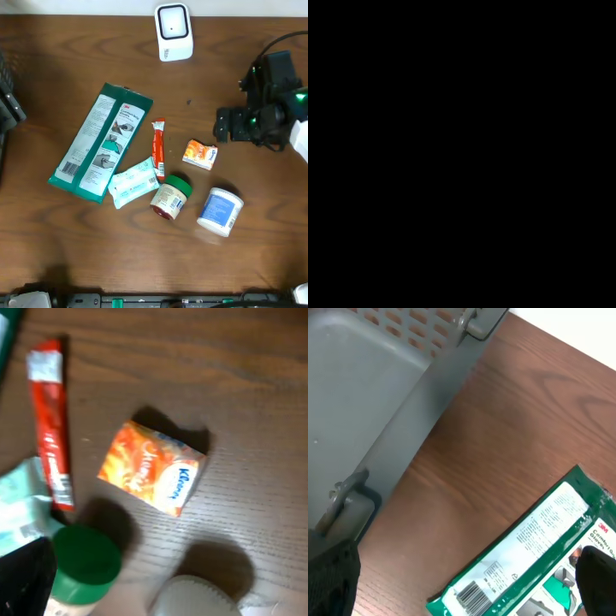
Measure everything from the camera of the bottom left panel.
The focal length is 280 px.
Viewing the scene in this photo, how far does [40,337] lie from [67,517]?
6.63 inches

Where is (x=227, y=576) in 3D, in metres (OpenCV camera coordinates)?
(0.067, 0.103, 0.245)

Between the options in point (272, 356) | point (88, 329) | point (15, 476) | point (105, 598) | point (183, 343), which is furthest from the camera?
point (105, 598)

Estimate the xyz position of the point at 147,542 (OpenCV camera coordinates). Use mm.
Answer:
(-5, 76, 266)

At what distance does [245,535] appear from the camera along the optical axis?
23.2cm

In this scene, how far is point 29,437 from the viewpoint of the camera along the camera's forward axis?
288 millimetres

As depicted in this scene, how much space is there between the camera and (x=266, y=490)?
0.716 ft

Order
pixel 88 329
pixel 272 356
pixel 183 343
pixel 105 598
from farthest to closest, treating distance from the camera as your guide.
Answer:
1. pixel 105 598
2. pixel 88 329
3. pixel 183 343
4. pixel 272 356

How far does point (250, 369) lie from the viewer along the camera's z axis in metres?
0.20

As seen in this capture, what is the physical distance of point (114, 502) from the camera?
0.27 meters

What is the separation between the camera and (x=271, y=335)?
0.641 ft

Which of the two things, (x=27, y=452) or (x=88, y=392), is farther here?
(x=27, y=452)

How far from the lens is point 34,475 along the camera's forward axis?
27.5 centimetres

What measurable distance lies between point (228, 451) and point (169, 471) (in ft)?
0.18

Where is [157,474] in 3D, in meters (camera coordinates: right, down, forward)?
(0.004, 0.009, 0.213)

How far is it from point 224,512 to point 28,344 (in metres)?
0.23

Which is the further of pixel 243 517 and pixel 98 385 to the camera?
pixel 98 385

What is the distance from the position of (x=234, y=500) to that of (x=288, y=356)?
0.12m

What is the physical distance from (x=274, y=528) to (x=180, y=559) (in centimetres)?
9.0

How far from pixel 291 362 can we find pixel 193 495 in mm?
130

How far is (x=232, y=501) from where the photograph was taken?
9.05 inches

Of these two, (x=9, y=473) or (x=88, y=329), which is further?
(x=9, y=473)

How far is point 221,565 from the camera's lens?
245mm
